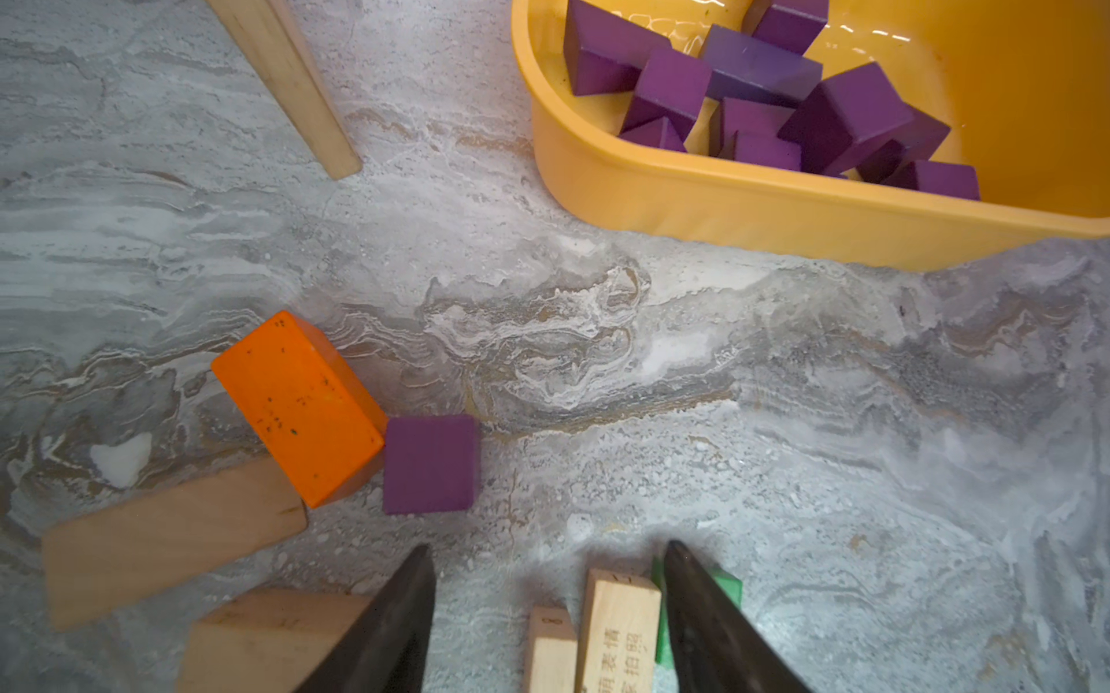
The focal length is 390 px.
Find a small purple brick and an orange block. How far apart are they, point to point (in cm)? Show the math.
Small purple brick: pixel (761, 73), depth ≈ 19.3 cm
Orange block: pixel (314, 414), depth ≈ 13.0 cm
Offset in the image plane ≈ 23.6 cm
Depth offset = 19.3 − 13.0 = 6.3 cm
Total distance = √(offset in the image plane² + depth offset²) = √(23.6² + 6.3²) = 24.4 cm
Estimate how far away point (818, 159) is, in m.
0.169
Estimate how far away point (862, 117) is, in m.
0.156
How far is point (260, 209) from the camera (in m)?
0.174
